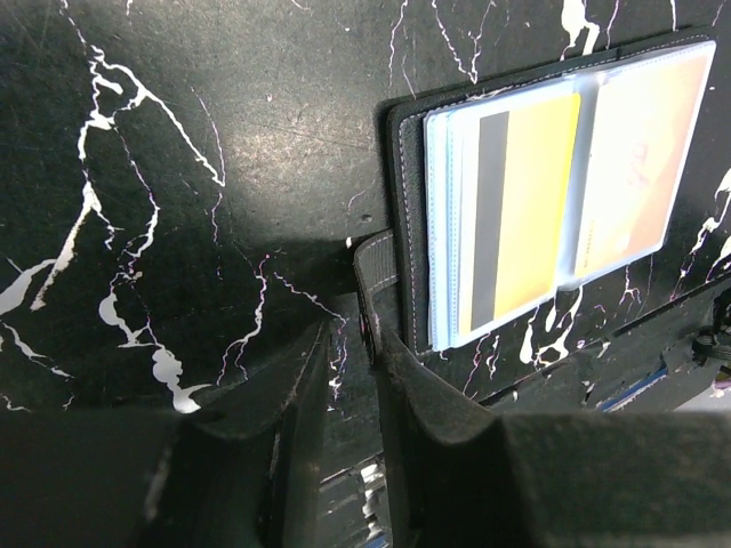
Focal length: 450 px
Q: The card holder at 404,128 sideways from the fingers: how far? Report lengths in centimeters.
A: Right 1.6 centimeters
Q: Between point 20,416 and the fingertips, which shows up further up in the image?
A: The fingertips
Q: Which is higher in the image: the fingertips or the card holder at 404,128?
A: The card holder at 404,128
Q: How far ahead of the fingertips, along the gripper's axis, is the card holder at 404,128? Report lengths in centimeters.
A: 4.0 centimeters
